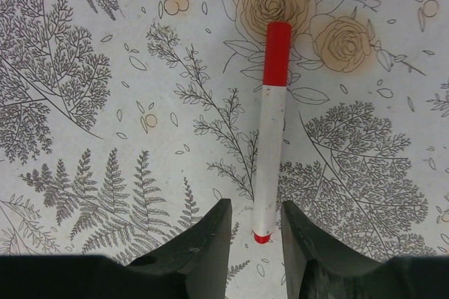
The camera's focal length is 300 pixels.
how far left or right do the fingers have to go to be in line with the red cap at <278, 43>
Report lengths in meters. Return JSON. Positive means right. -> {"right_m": 0.011}
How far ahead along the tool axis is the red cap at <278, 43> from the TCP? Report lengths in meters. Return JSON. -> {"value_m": 0.063}
